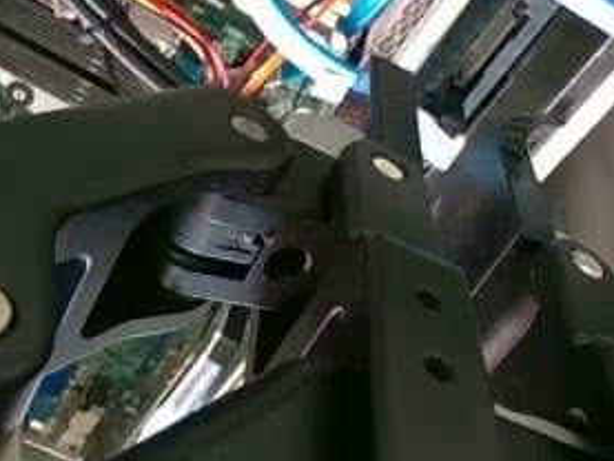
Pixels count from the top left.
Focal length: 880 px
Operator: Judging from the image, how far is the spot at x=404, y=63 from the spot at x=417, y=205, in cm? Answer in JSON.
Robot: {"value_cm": 9.9}
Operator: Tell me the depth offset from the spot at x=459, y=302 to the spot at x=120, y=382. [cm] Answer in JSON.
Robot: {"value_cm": 39.7}
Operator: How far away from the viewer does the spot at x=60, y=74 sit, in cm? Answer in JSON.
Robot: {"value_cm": 36.8}
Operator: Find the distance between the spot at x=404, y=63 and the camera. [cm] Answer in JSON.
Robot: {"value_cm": 20.3}
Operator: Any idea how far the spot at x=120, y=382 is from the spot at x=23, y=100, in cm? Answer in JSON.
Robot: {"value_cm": 17.5}
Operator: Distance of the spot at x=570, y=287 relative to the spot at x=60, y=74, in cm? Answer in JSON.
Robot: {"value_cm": 29.7}
